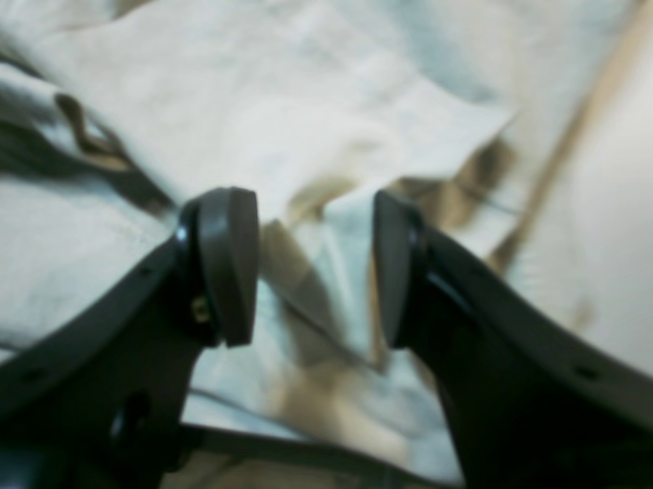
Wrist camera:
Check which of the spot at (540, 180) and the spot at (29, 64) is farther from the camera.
the spot at (540, 180)
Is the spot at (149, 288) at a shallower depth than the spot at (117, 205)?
yes
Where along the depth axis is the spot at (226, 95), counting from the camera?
13.6 cm
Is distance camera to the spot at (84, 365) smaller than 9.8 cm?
yes
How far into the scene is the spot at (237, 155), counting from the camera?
12.5 cm
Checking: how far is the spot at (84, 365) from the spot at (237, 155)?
8.5 cm
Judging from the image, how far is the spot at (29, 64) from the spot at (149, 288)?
9.4 cm
